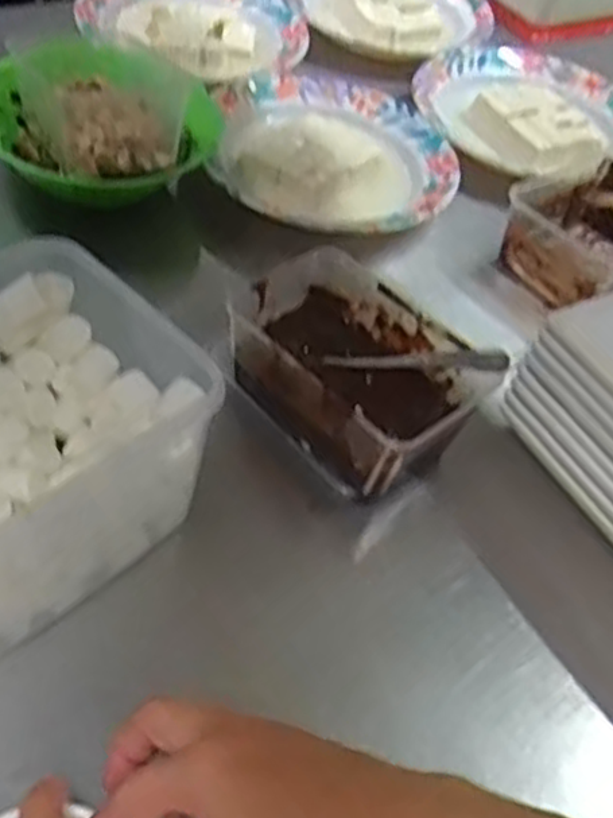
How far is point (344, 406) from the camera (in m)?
0.587
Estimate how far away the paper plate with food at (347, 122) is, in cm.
82.4
